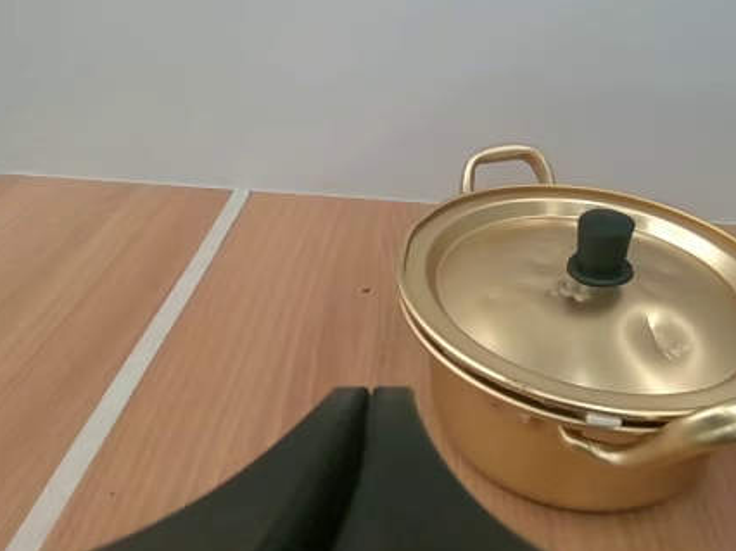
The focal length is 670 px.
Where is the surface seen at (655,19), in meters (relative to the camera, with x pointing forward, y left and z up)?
(0.396, -0.179, 0.160)

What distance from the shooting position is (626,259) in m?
0.272

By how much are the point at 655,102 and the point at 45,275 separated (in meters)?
0.397

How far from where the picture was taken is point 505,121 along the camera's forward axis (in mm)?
449

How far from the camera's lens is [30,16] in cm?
45.3

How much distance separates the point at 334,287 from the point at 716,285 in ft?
0.695

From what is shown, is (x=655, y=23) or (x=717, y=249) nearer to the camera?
(x=717, y=249)

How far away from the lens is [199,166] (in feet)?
1.652

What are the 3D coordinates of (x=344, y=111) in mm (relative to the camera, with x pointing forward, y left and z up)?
(462, 15, 113)

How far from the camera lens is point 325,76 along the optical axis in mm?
449

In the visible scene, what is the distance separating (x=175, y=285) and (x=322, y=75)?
0.167 metres

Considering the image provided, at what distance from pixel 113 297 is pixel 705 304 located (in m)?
0.311

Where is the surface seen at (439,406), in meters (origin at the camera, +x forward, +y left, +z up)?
(0.294, -0.032, -0.057)

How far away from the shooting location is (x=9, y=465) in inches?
11.64

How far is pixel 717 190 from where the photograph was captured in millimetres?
456

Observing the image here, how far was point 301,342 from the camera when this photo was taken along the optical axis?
0.361 m

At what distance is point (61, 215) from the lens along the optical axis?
1.567 feet

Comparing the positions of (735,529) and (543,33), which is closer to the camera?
(735,529)

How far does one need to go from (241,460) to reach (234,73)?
0.271 metres

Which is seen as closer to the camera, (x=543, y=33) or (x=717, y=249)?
(x=717, y=249)

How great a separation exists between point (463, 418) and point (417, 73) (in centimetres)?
25.7
